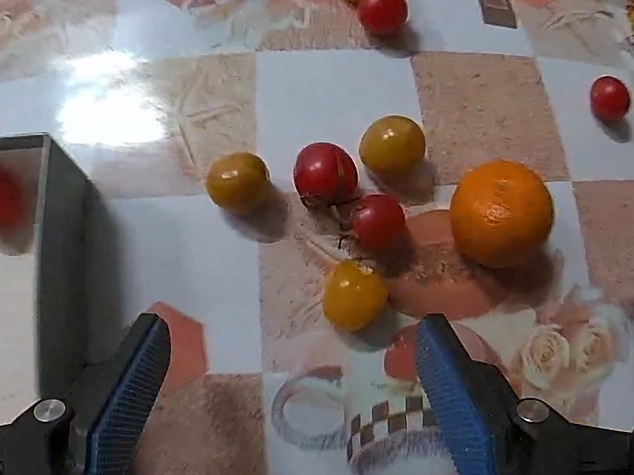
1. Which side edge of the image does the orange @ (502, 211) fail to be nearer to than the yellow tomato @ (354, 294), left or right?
left
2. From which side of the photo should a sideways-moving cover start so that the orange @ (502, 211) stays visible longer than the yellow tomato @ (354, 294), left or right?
left
